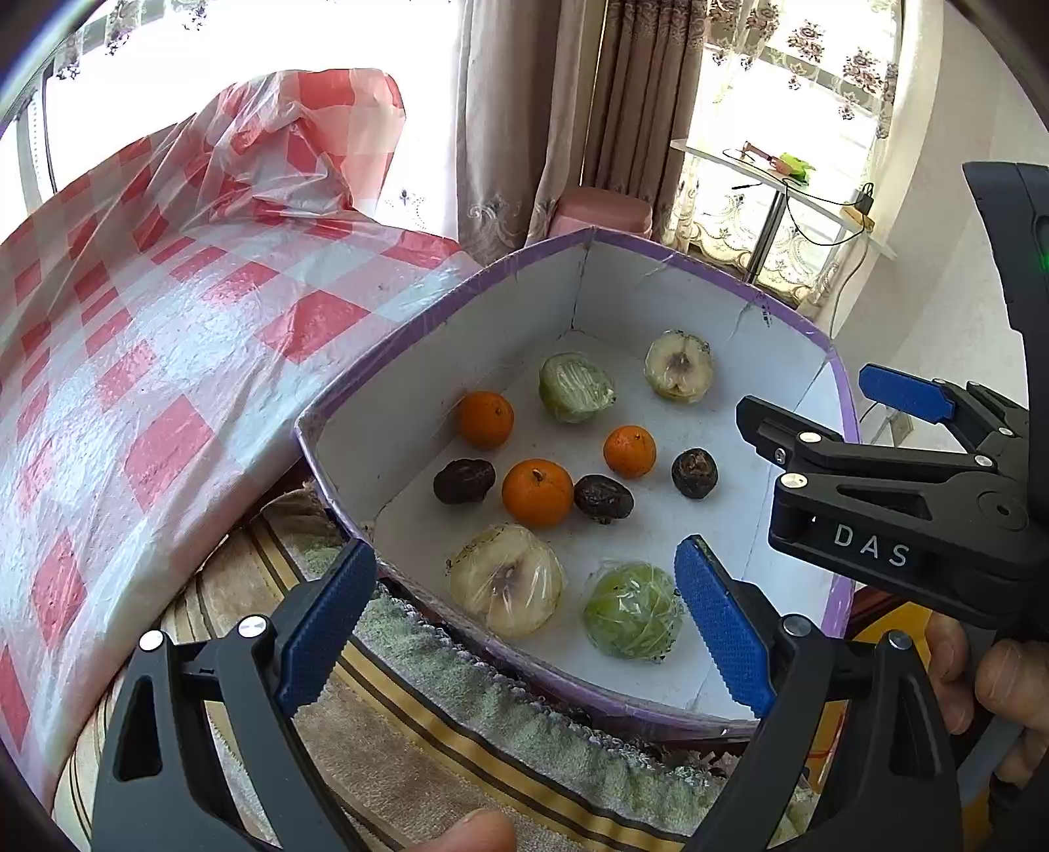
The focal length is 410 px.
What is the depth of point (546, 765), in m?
0.10
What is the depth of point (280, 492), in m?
0.17
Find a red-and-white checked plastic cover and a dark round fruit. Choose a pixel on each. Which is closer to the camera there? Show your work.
Red-and-white checked plastic cover: at (263, 244), depth: about 27.5 cm
Dark round fruit: at (464, 480), depth: about 24.5 cm
Compare the depths: 24.5 < 27.5
Closer: dark round fruit
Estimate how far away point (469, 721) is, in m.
0.10
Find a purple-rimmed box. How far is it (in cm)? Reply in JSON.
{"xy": [598, 294], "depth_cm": 35.9}
